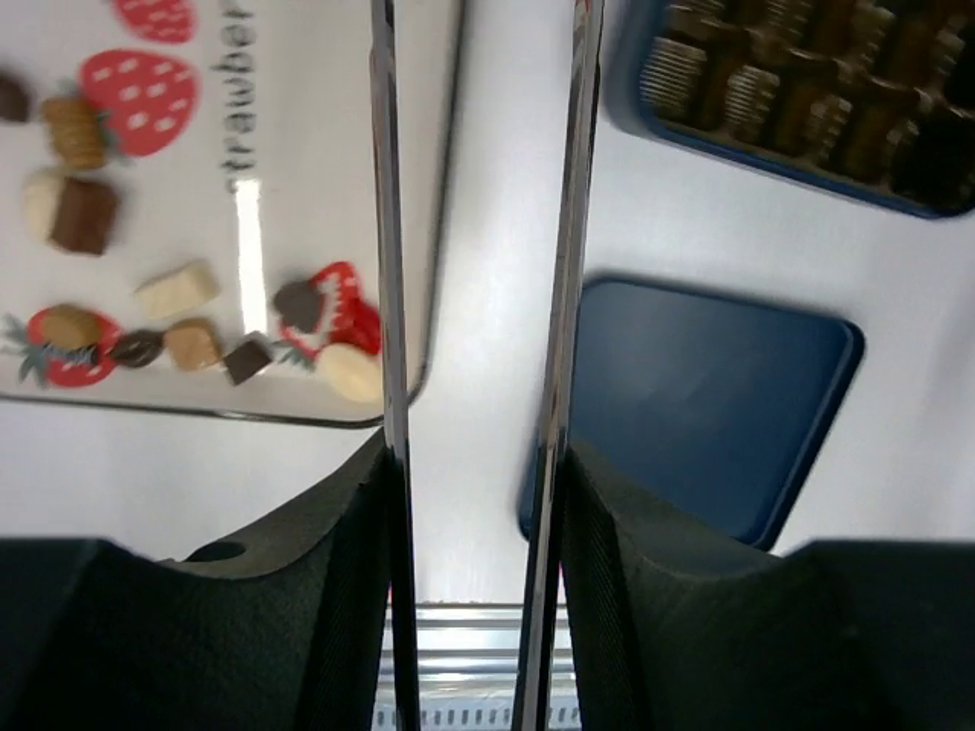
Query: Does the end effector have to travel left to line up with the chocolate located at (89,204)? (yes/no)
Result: Yes.
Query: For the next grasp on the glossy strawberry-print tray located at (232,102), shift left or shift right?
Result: It's left for the glossy strawberry-print tray located at (232,102).
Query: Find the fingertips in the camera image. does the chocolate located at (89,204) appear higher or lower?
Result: In the camera image, the chocolate located at (89,204) appears higher than the fingertips.
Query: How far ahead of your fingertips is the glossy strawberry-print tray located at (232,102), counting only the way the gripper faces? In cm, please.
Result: It's 19.9 centimetres.
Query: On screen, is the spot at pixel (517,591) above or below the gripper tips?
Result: In the photo, the spot at pixel (517,591) is below the gripper tips.
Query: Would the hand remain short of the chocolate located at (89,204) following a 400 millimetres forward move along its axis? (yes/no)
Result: No.
